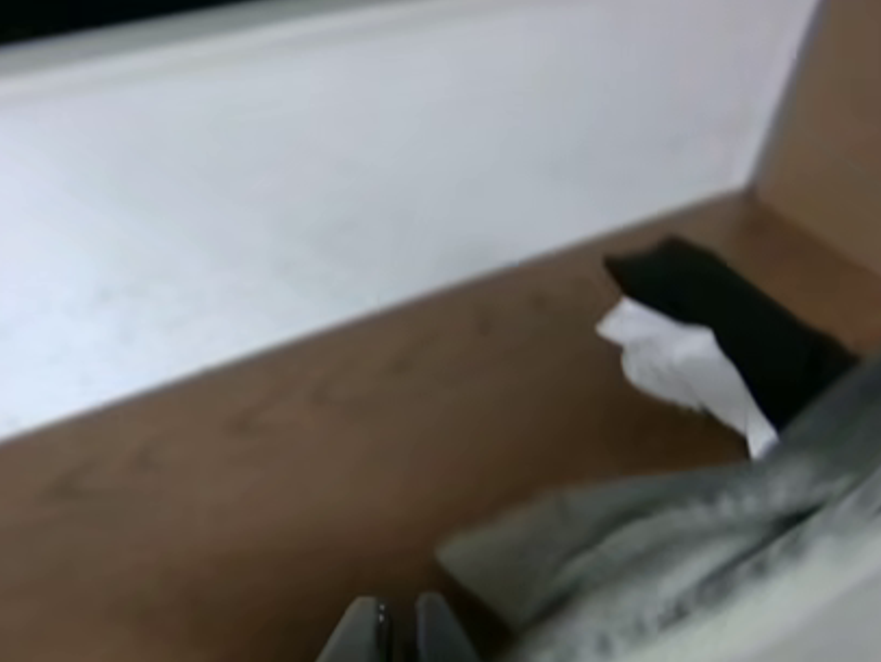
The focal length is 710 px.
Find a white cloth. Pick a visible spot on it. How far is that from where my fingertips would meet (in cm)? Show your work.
Where the fingertips would meet: pixel (377, 629), depth ~ 9.5 cm
White cloth: pixel (675, 365), depth ~ 82.6 cm
Forward = object depth - fingertip depth = 82.6 - 9.5 = 73.1 cm
Right of the fingertips ~ 34.3 cm
Down from the fingertips ~ -5.1 cm
Total distance = sqrt(forward**2 + right**2 + down**2) = sqrt(73.1**2 + 34.3**2 + (-5.1)**2) = 80.9 cm
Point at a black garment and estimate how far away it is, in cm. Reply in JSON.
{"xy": [675, 278], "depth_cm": 94.7}
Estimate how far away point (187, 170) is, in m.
0.687
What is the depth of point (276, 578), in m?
0.664
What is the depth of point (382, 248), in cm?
86.8
